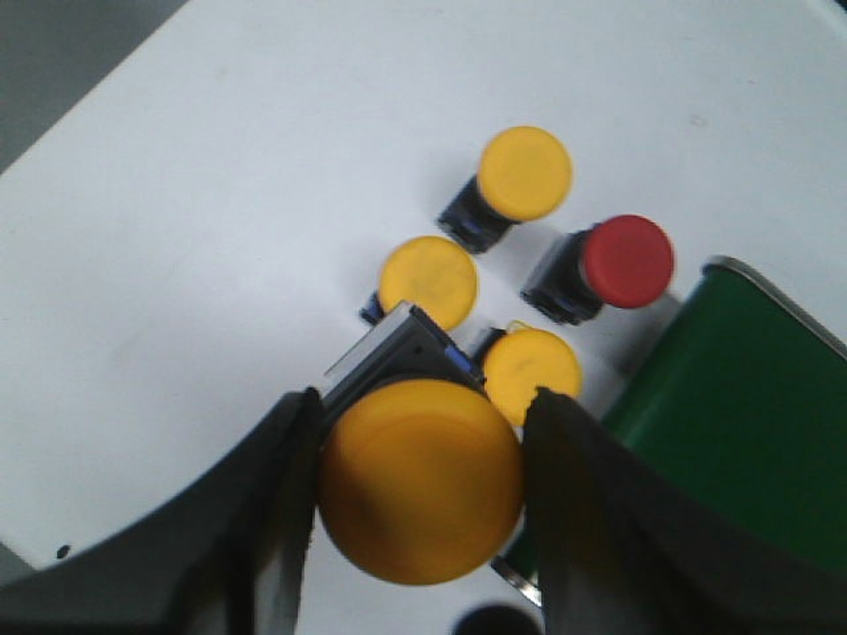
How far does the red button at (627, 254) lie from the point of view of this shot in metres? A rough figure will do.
0.26

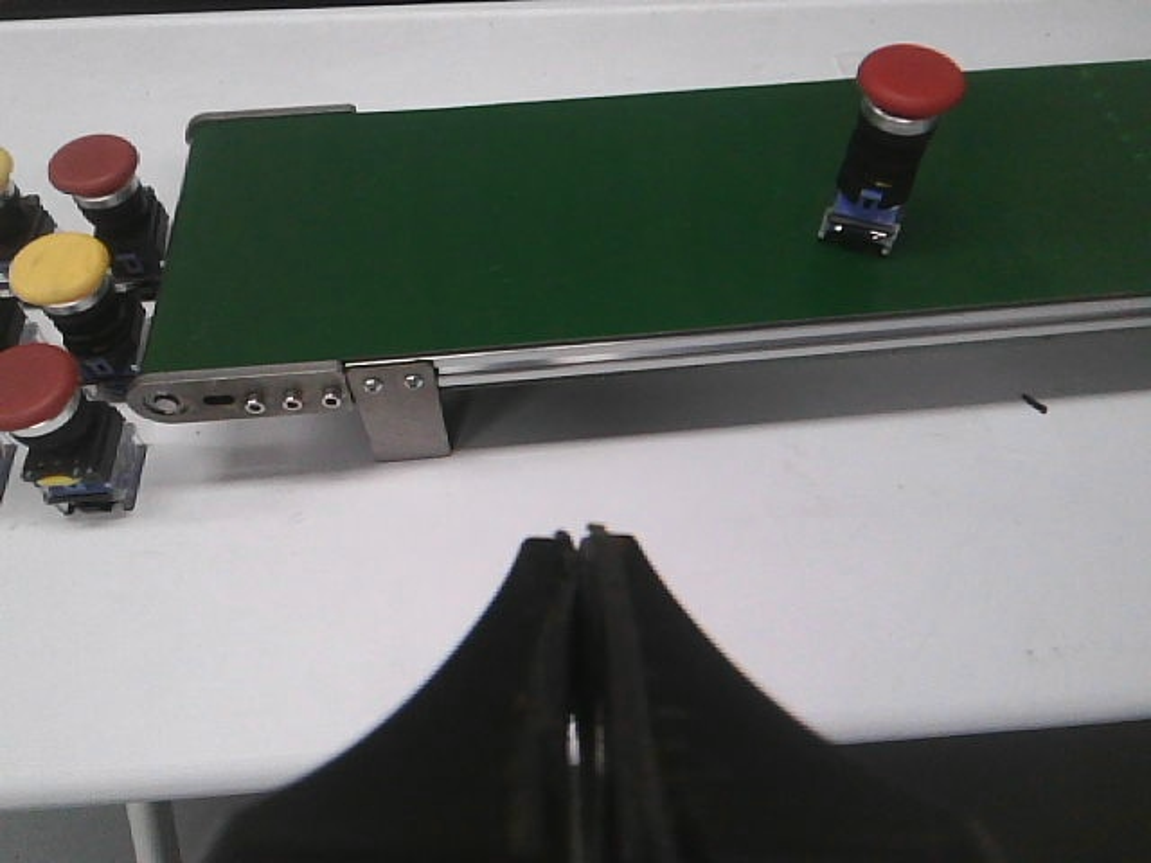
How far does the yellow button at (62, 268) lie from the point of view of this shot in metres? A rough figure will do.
0.36

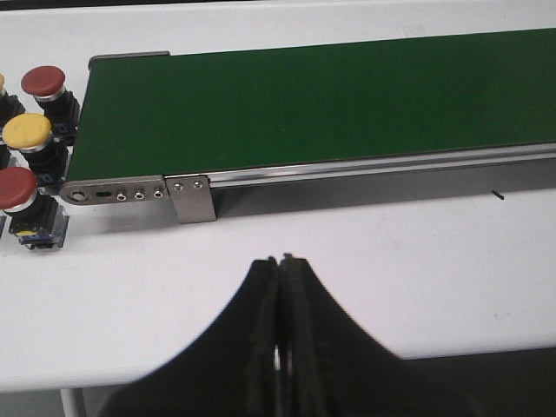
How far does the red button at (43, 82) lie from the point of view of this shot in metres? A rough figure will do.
0.40

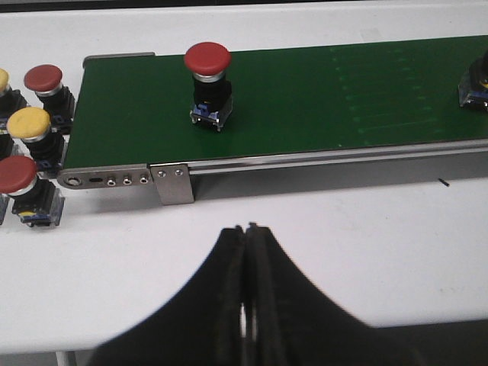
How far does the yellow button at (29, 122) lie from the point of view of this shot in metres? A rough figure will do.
0.36

